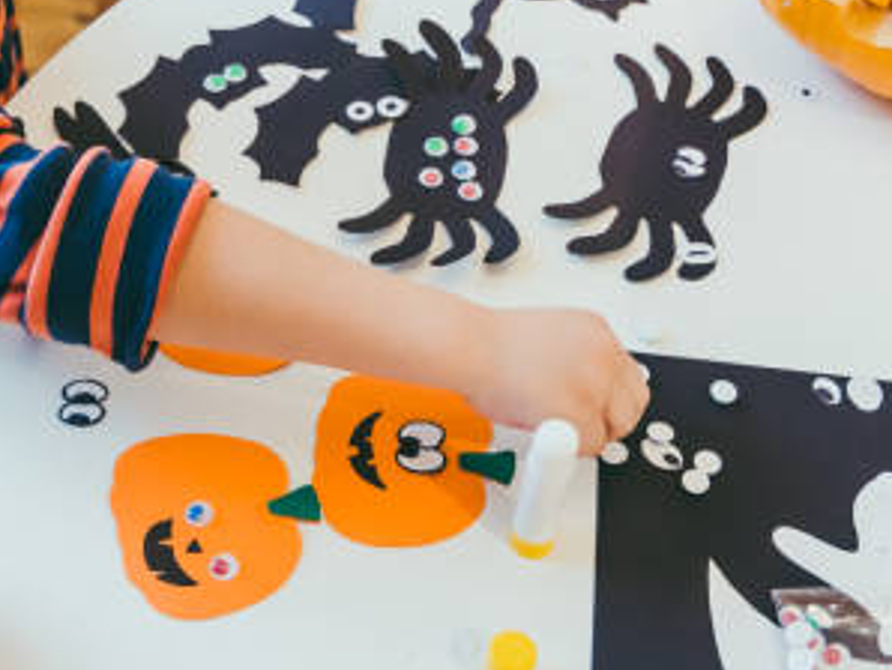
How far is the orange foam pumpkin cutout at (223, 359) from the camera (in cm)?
77.4
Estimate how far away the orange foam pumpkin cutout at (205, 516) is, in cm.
70.3
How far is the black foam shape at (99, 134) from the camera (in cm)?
86.6
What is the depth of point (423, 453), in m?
0.74
